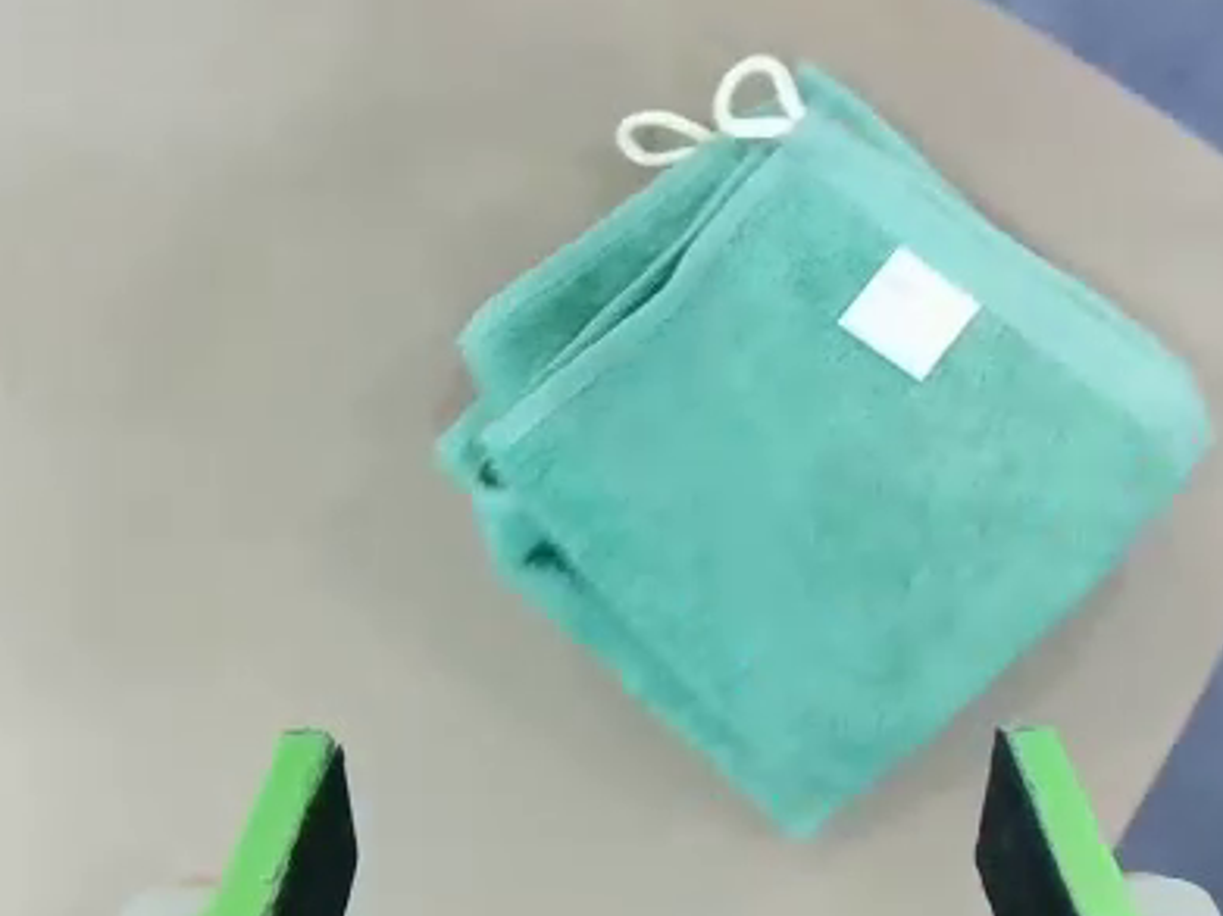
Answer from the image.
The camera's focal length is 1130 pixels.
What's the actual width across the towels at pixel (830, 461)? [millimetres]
About 188mm
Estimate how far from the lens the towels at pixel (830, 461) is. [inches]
About 13.5in
